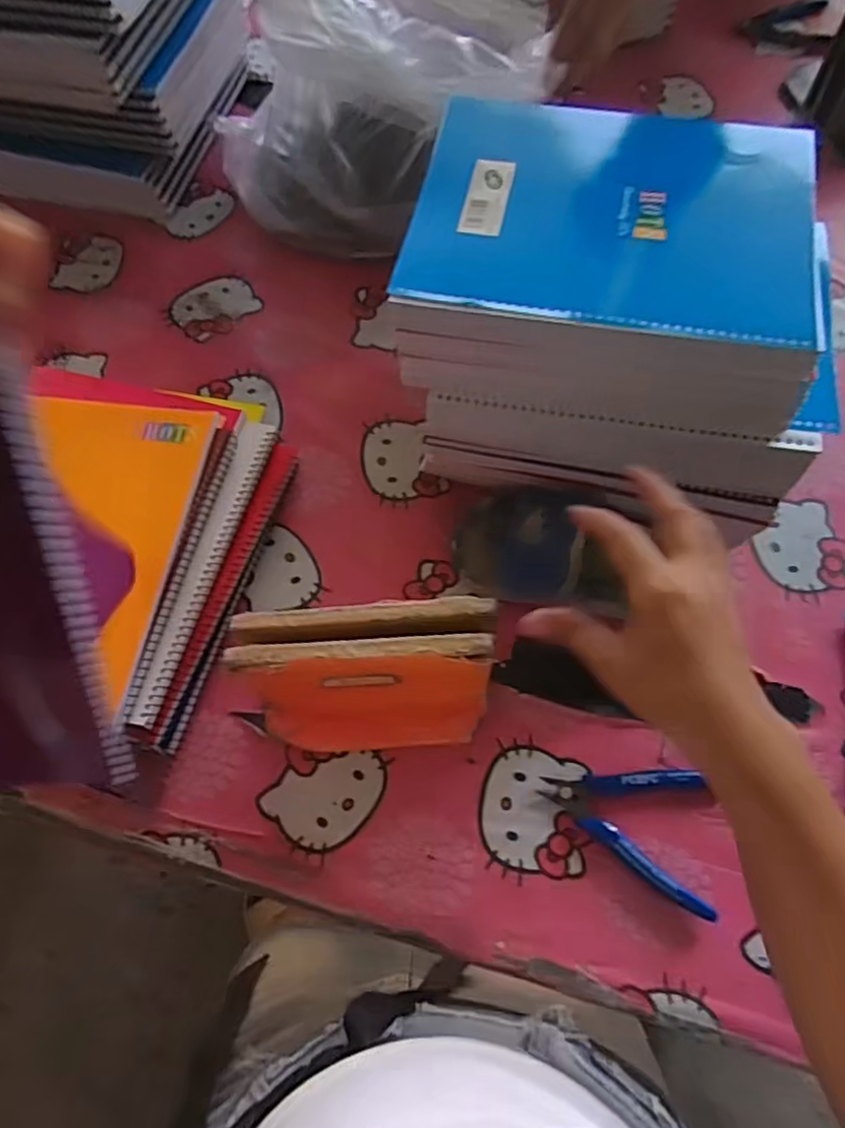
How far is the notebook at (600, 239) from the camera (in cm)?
42.9
